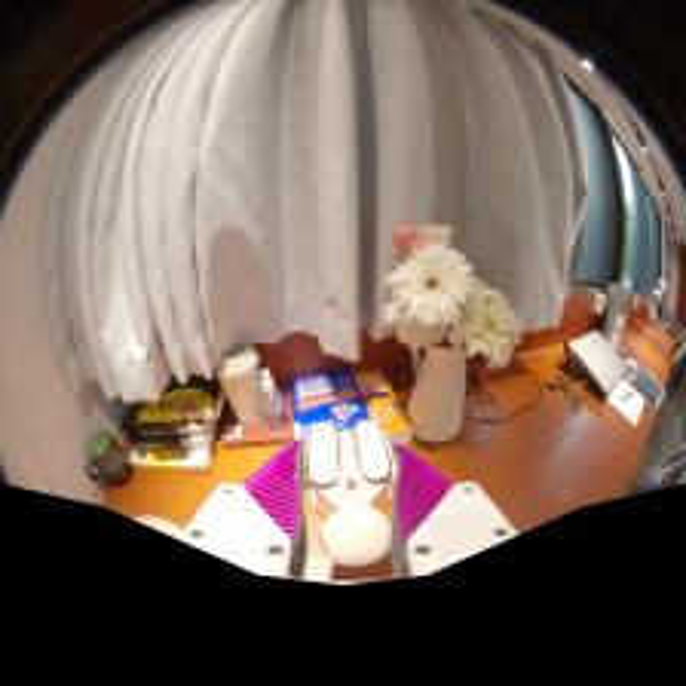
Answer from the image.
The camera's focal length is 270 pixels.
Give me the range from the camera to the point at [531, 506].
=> About 31.3 cm
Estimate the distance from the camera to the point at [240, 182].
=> About 31.3 cm
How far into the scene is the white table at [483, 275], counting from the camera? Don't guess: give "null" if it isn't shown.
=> null
